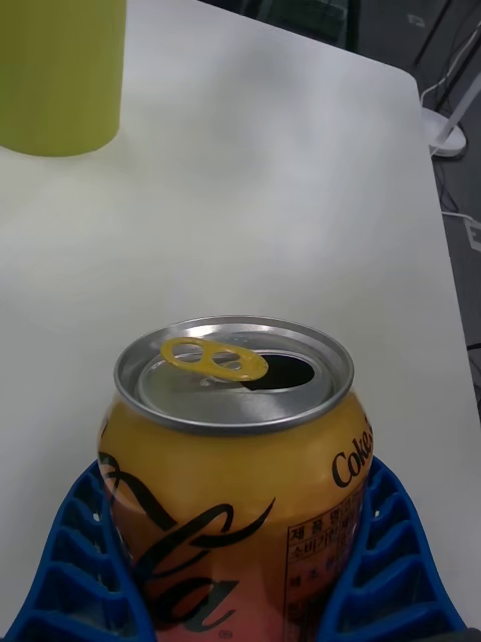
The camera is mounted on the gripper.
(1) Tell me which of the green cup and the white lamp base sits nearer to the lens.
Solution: green cup
